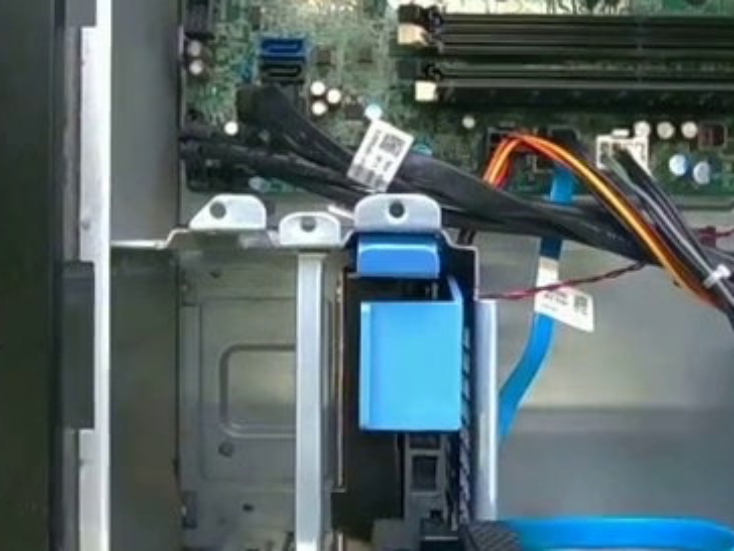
Prompt: Between the point at [305, 398] and the point at [722, 342], how much farther out is the latter?
Response: about 156 millimetres

Prompt: From the camera, how far is the point at [622, 535]?
Response: about 192 millimetres

Prompt: How far does the camera sit from the point at [549, 372]?
Response: about 322 millimetres

Prompt: Where along the depth axis is the point at [107, 154], counting from the camera?
Response: about 153 millimetres

Prompt: What's the range from the camera to the point at [632, 327]?
Response: about 322 millimetres

Prompt: Estimate how far from the lens the point at [67, 233] is.
Response: about 151 millimetres

Prompt: If I drew a straight line from the point at [722, 342] to the point at [632, 327], how long would it be?
Response: about 38 millimetres

